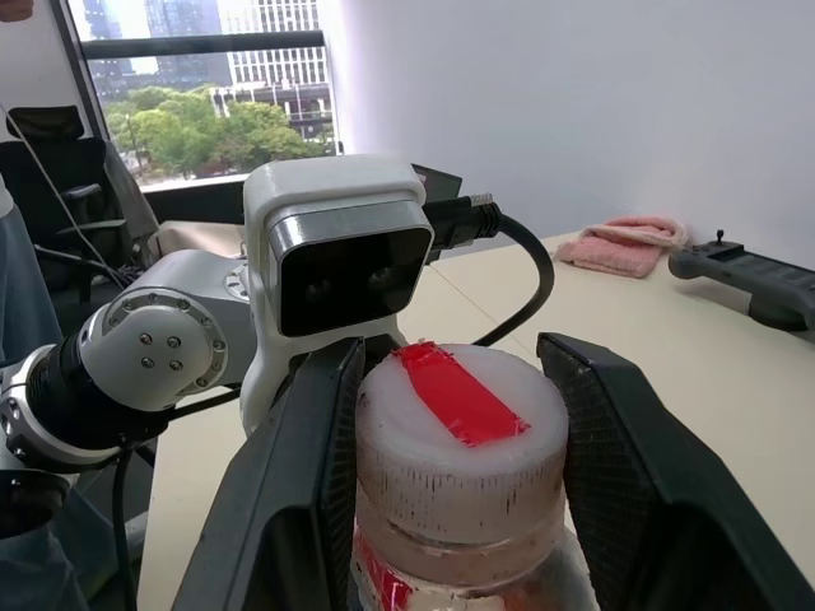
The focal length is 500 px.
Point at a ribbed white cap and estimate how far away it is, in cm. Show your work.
Pixel: (446, 490)
Endpoints: (358, 444), (564, 444)
Size in pixels = 564 - 358 = 206 px
Physical size ≈ 3.3 cm
Distance = focal length · physical size / size in pixels = 500 · 3.3 / 206 = 8.0 cm
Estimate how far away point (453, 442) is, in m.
0.078
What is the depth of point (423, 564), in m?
0.084
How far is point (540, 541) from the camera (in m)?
0.083
